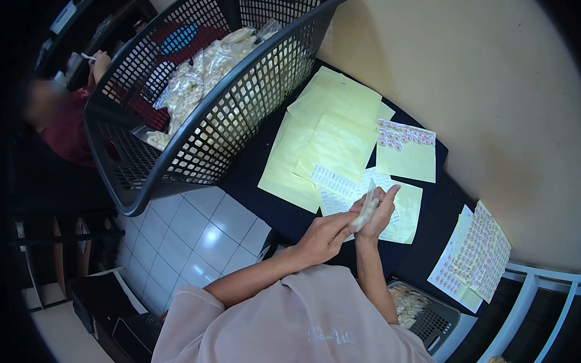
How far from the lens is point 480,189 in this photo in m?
0.506

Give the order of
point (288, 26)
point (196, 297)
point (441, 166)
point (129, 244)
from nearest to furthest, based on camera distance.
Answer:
point (288, 26) < point (196, 297) < point (441, 166) < point (129, 244)

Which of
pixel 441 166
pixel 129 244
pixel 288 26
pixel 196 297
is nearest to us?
pixel 288 26

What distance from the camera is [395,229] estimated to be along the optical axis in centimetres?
46.0

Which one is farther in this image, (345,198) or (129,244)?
(129,244)

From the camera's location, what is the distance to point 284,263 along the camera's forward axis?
0.335 metres

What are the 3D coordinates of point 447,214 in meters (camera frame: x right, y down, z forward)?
(0.530, 0.108, 0.499)

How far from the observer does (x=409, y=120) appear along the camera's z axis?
0.500 m

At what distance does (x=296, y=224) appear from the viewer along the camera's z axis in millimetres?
503

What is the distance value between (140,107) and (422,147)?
86.0 centimetres

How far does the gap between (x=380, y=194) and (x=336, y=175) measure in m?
0.172

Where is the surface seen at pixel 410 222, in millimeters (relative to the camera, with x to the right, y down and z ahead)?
(333, 113, 461)

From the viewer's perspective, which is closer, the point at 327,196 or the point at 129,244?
the point at 327,196

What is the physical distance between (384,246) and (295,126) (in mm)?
409

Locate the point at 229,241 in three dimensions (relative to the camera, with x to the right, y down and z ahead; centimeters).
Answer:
(-47.7, 46.0, 141.0)

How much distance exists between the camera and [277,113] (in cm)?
52.2

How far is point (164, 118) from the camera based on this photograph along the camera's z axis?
0.533 m

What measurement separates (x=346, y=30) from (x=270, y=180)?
44.6 centimetres

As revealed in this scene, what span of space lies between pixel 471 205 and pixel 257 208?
0.803 metres

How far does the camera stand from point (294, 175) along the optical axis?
499mm

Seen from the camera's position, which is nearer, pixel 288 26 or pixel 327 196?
pixel 288 26

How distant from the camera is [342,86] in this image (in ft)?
1.756

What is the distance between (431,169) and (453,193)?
16.8cm
